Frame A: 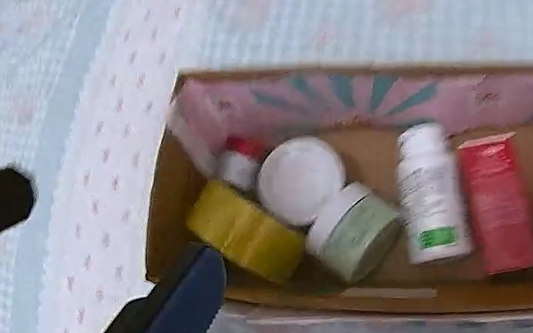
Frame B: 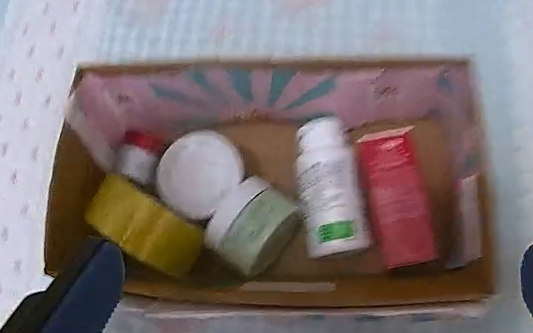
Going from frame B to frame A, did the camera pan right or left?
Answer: Left.
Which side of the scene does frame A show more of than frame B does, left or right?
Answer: Left.
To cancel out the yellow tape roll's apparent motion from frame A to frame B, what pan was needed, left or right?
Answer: Left.
